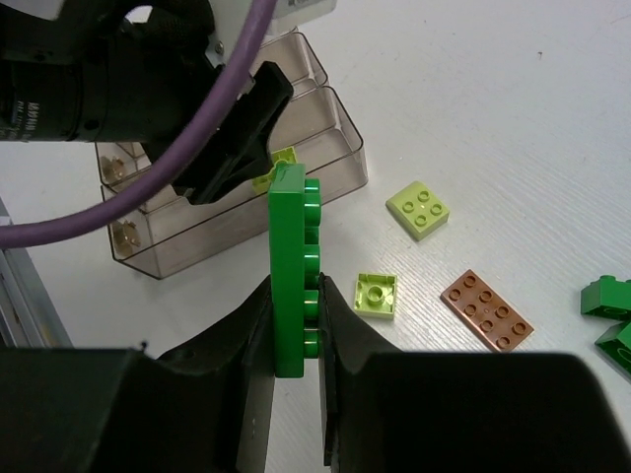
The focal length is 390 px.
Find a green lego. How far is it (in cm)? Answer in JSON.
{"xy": [417, 209], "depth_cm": 32.4}
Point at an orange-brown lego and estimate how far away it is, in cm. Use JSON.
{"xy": [500, 327], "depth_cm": 28.7}
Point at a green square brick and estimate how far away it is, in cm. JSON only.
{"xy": [605, 298], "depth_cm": 26.0}
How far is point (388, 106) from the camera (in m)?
0.39
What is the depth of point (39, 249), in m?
0.42
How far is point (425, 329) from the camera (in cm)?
30.6
